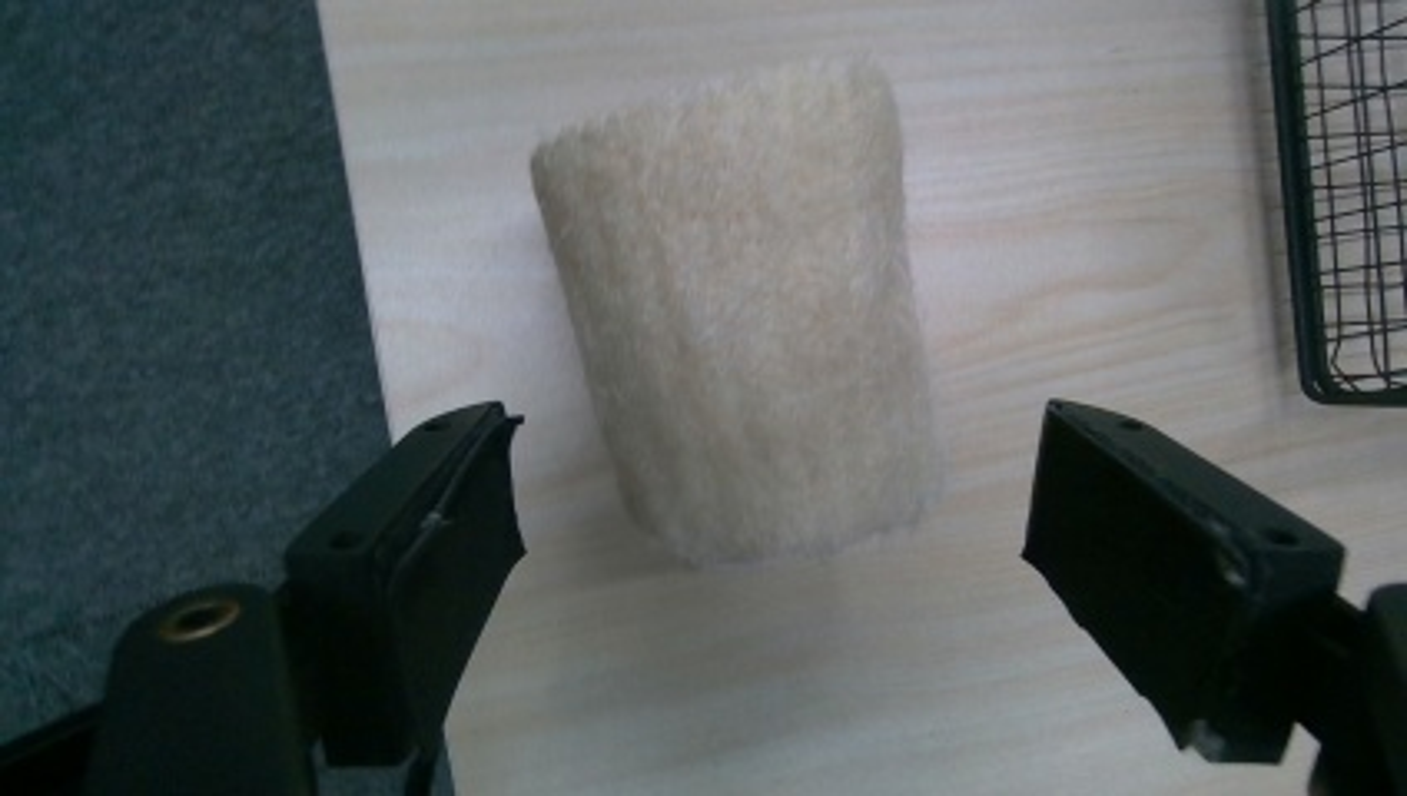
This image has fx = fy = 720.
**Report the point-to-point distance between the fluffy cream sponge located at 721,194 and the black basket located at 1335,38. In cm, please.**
roughly 19.7 cm

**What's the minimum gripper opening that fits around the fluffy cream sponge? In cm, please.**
Close to 5.4 cm.

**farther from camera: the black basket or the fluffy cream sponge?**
The more distant is the black basket.

